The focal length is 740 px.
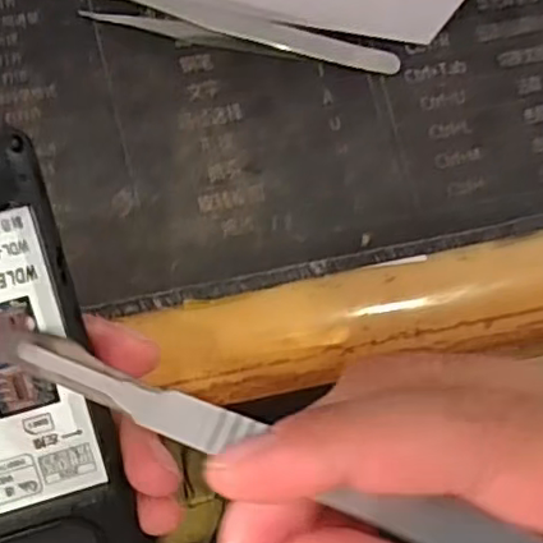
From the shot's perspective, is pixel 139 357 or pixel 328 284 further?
pixel 328 284

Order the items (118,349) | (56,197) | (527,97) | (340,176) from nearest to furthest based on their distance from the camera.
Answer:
(118,349)
(56,197)
(340,176)
(527,97)

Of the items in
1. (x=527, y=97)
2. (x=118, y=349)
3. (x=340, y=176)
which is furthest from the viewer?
(x=527, y=97)

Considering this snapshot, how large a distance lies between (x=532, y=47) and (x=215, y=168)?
14.8 centimetres

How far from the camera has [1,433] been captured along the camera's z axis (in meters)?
0.180

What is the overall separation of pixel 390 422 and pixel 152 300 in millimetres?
175

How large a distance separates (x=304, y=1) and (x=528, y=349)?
6.70 inches

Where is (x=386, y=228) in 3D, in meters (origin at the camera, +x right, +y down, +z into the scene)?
(0.045, -0.016, 0.320)

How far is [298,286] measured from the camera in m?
0.303

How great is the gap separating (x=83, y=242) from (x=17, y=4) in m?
0.100

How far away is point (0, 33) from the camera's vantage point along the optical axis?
0.299 metres

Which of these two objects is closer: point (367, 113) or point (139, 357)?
point (139, 357)

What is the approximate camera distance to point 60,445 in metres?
0.187

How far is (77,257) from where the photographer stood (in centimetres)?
28.2

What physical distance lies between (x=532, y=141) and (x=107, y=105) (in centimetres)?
18.0

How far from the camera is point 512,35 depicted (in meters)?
0.354

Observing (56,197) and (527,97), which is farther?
(527,97)

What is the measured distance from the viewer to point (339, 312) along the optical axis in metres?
0.307

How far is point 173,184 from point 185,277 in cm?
3.8

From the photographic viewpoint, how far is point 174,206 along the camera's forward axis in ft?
0.979

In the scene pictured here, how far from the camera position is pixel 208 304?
0.954 ft

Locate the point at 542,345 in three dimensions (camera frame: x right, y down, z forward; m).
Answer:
(0.115, 0.034, 0.342)

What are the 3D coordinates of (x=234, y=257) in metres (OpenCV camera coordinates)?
(-0.015, -0.005, 0.299)
